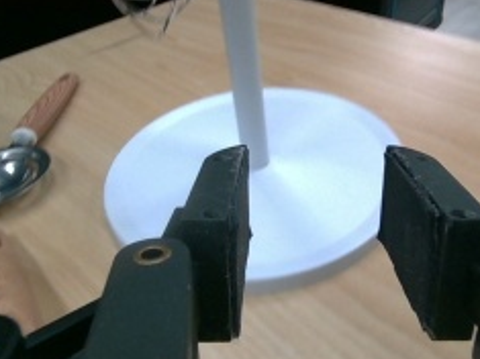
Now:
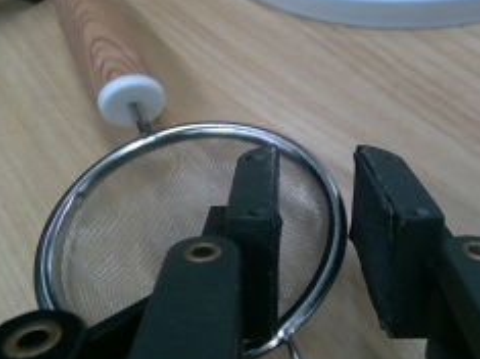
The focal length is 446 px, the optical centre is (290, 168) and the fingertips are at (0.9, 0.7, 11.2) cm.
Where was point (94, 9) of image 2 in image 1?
[7, 284]
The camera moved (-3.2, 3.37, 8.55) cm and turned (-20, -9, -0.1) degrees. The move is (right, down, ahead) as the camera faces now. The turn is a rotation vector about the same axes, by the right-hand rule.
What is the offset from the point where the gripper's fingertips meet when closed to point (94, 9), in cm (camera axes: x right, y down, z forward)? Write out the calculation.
Match in image 1: (7, 284)
Lens distortion: small
Corrected for the turn = (7, 284) rotated by (20, 9, 0.1) degrees = (103, 122)
Shift in y = 122 − 9 = 113 px
Pixels from centre = 122 − 168 = -46 px
Depth = (focal length × move down − pixels from centre × move ahead) / shift = (446 × 3.37 − (-46) × 8.55) / 113 = (1503.02 − (-393.3)) / 113 = 1896.32 / 113 = 16.8 cm
Right of the camera ≈ -7.4 cm
Down from the camera ≈ -6.1 cm
Offset = (right, down, depth) − fingertips = (-7.4, -6.1, 16.8) − (0.9, 0.7, 11.2) = (-8.3, -6.8, 5.6) cm
Would closing now pinch that exact spot? no
